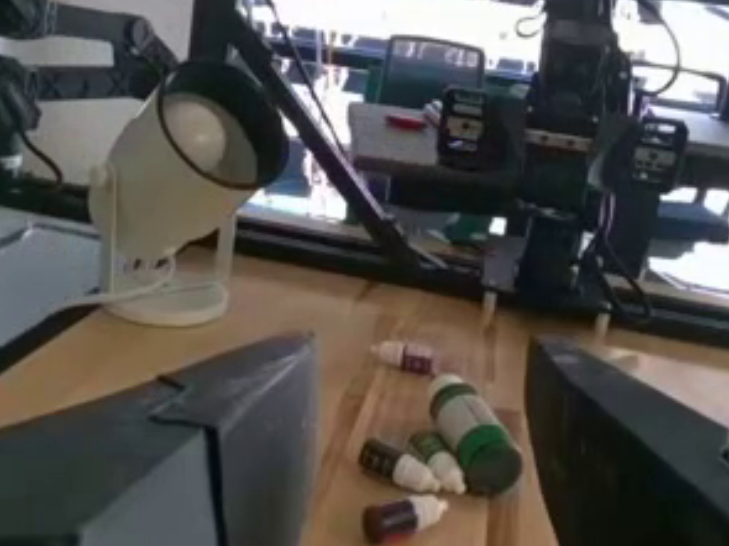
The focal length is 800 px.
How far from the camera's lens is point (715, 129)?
1.340 meters

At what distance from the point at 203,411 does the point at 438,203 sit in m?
1.036

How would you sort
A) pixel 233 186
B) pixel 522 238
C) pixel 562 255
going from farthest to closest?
pixel 522 238 > pixel 562 255 > pixel 233 186

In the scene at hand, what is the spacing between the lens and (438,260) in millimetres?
828

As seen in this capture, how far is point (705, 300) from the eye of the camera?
0.846m

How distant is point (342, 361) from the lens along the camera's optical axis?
2.013 feet

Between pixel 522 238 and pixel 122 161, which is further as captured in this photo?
pixel 522 238

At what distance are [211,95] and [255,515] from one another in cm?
58.2

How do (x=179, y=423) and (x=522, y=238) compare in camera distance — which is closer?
(x=179, y=423)

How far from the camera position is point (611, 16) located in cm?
63.6

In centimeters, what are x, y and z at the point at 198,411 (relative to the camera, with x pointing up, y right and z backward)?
(-1.3, -1.6, -7.6)

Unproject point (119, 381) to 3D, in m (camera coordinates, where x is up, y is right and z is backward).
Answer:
(-0.071, -0.161, -0.532)

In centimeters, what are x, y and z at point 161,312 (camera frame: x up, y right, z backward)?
(-3.0, -15.9, -62.9)

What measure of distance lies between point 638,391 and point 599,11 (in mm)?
615

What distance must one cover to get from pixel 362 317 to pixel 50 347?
0.262m

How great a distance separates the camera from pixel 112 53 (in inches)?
26.19

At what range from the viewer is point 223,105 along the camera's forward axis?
0.627m

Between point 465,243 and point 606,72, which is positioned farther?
point 465,243

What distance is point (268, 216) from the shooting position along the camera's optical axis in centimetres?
88.8

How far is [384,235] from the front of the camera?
0.804 meters

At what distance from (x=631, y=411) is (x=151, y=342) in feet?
1.796

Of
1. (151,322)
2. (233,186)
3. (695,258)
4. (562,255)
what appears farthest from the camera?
(695,258)

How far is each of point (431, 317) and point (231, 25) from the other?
0.338 metres
